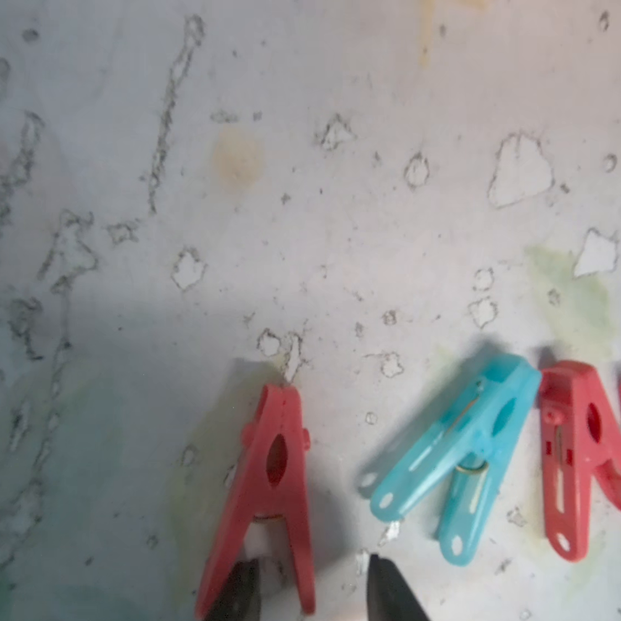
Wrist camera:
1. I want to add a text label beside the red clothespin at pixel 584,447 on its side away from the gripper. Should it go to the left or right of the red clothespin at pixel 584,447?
right
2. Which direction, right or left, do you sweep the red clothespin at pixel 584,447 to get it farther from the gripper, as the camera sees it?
right
